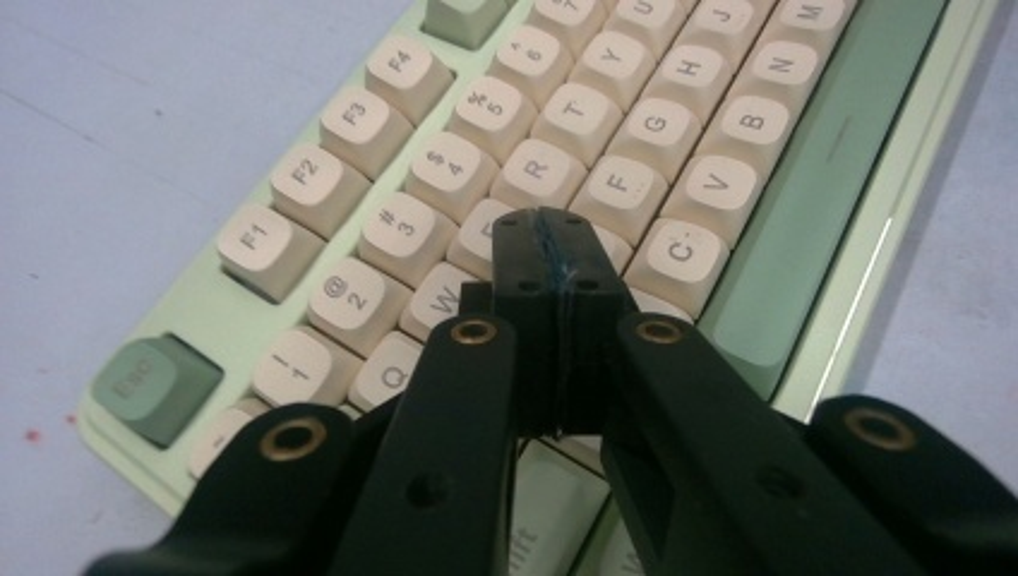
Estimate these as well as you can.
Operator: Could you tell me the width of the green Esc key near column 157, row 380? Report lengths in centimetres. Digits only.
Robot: 1.9
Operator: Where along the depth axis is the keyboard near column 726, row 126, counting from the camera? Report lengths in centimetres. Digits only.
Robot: 11.9
